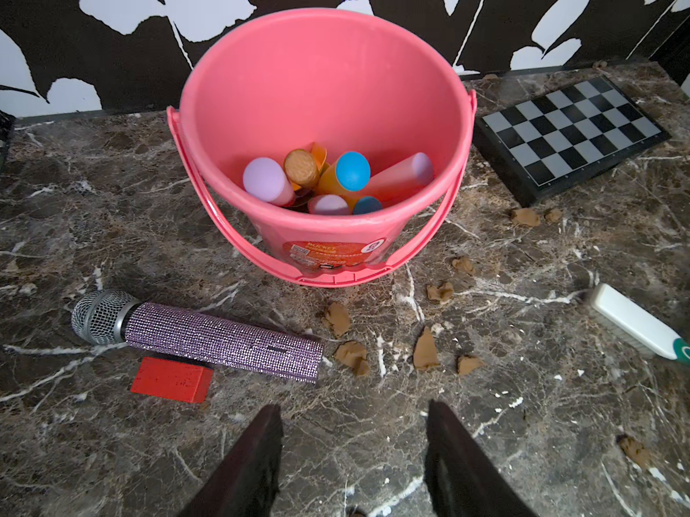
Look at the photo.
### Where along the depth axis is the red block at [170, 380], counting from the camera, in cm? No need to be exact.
27 centimetres

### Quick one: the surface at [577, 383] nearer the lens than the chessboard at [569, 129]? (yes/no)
Yes

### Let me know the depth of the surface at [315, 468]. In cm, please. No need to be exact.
27 centimetres

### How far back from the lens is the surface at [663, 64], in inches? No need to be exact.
23 inches

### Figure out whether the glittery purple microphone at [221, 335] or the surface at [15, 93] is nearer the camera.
The glittery purple microphone at [221, 335]

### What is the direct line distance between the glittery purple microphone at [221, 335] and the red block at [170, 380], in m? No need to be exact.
0.06 metres

